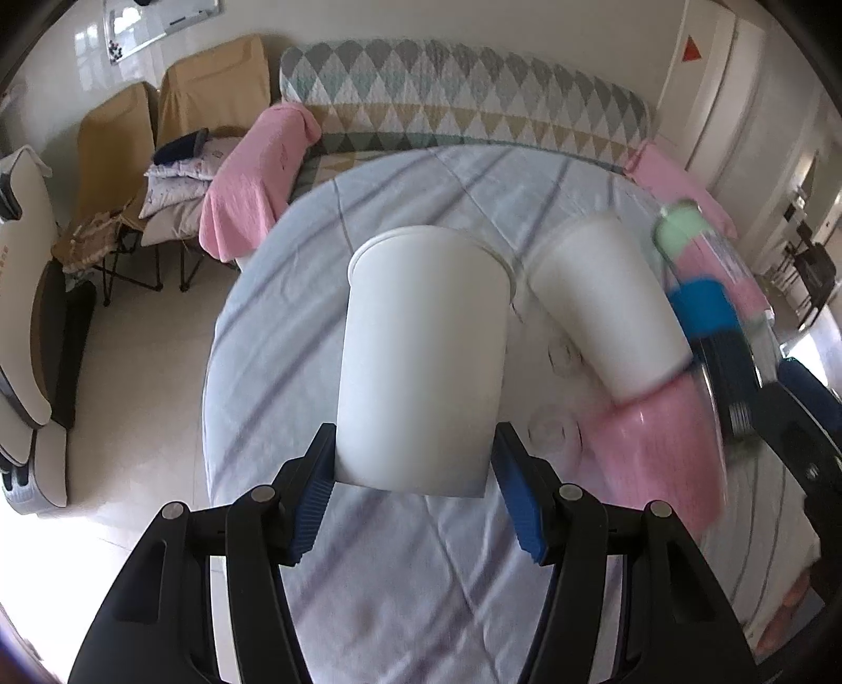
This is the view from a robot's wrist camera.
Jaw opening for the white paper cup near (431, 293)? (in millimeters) 55 millimeters
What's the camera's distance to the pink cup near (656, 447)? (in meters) 0.093 meters
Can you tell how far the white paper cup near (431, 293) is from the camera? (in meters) 0.102 meters
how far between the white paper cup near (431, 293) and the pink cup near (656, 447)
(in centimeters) 10.2 centimeters
